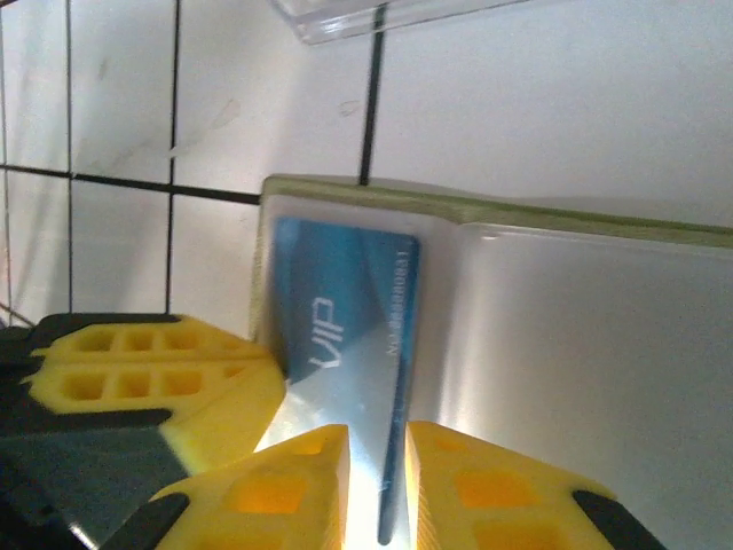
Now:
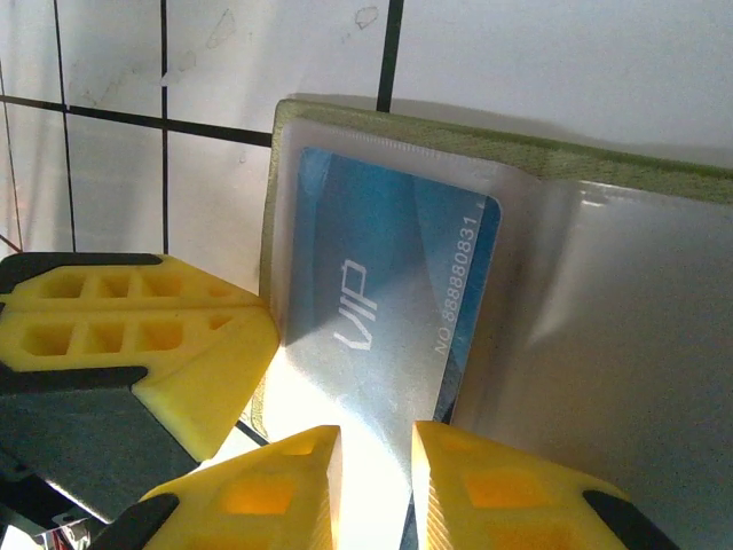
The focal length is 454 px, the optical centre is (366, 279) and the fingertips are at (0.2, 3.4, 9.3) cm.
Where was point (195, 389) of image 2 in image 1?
[212, 427]
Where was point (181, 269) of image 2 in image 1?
[197, 326]
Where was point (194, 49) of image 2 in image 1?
[201, 128]
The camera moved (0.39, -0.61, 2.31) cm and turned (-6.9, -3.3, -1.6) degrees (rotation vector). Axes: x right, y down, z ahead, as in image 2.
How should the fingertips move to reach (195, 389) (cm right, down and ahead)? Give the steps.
Same point in image 1: (212, 427)
Lens distortion: small
Without the rotation = (212, 427) rotated by (6.9, 3.3, 1.6) degrees = (242, 363)
Disparity in x = 242 - 195 = 47 px
Pixels from centre = 242 - 366 = -124 px
Depth = (focal length * move right - pixels from centre * move ahead) / disparity = (454 * 0.39 - (-124) * 2.31) / 47 = (177.06 - (-286.44)) / 47 = 463.5 / 47 = 9.9 cm
Right of the camera = (x - centre x) * depth / focal length = (195 - 366) * 9.9 / 454 = -3.7 cm
Down from the camera = (y - centre y) * depth / focal length = (389 - 279) * 9.9 / 454 = 2.4 cm
Offset = (right, down, depth) - fingertips = (-3.7, 2.4, 9.9) - (0.2, 3.4, 9.3) = (-3.9, -1.0, 0.6) cm
Between the fingers? maybe
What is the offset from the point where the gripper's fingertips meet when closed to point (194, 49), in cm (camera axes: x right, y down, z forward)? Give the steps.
Same point in image 1: (201, 128)
Lens distortion: small
Without the rotation = (201, 128) rotated by (6.9, 3.3, 1.6) degrees = (228, 64)
Disparity in x = 228 - 194 = 34 px
Pixels from centre = 228 - 366 = -138 px
Depth = (focal length * move right - pixels from centre * move ahead) / disparity = (454 * 0.39 - (-138) * 2.31) / 34 = (177.06 - (-318.78)) / 34 = 495.84 / 34 = 14.6 cm
Right of the camera = (x - centre x) * depth / focal length = (194 - 366) * 14.6 / 454 = -5.5 cm
Down from the camera = (y - centre y) * depth / focal length = (49 - 279) * 14.6 / 454 = -7.4 cm
Offset = (right, down, depth) - fingertips = (-5.5, -7.4, 14.6) - (0.2, 3.4, 9.3) = (-5.7, -10.8, 5.3) cm
Between the fingers? no
